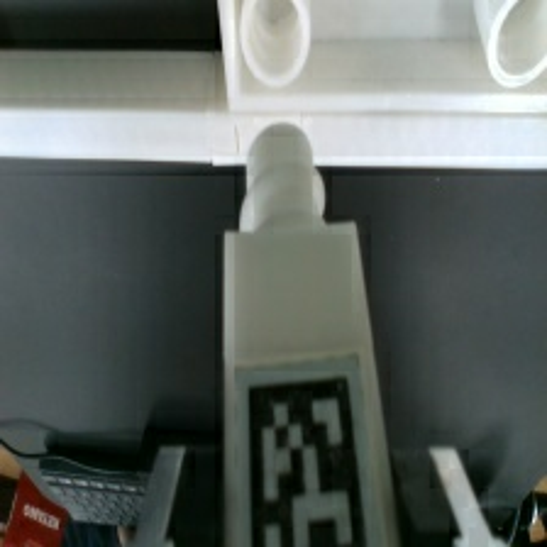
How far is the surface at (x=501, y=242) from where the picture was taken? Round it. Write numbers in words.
twenty-eight centimetres
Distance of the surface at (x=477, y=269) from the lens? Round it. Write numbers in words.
thirty centimetres
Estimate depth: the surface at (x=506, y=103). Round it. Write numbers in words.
nineteen centimetres
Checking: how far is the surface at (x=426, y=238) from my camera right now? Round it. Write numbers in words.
twenty-eight centimetres
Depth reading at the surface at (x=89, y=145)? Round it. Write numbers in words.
twenty-two centimetres
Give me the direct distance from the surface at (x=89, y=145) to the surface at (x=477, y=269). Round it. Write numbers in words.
twenty-seven centimetres
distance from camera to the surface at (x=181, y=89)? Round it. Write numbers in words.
twenty-two centimetres
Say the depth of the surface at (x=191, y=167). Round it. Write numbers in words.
twenty-six centimetres
